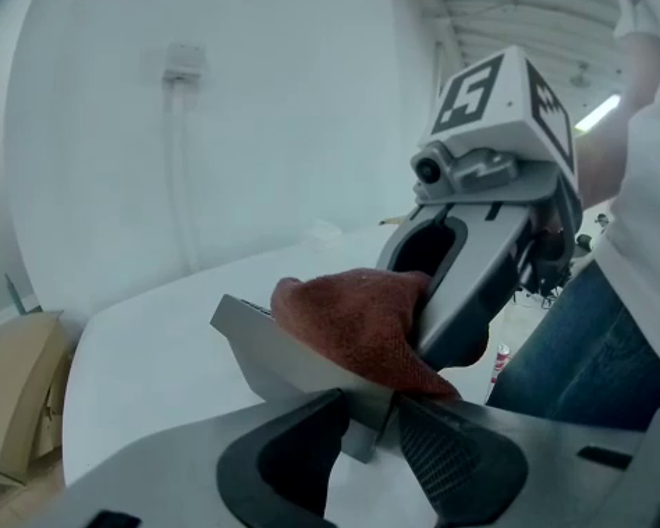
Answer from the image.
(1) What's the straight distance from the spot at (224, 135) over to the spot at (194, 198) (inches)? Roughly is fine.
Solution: Measured in 3D, the distance from the spot at (224, 135) to the spot at (194, 198) is 7 in.
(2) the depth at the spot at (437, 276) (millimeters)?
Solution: The estimated depth of the spot at (437, 276) from the camera is 99 mm.
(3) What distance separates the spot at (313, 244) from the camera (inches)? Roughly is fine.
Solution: Seen from the camera, the spot at (313, 244) lies at a depth of 24 in.
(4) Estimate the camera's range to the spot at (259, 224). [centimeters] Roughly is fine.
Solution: The spot at (259, 224) sits 65 cm from the camera.
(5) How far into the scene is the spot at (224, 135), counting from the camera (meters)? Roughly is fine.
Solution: Measured from the camera, the spot at (224, 135) is 0.50 m away.
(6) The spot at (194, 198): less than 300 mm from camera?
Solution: nope
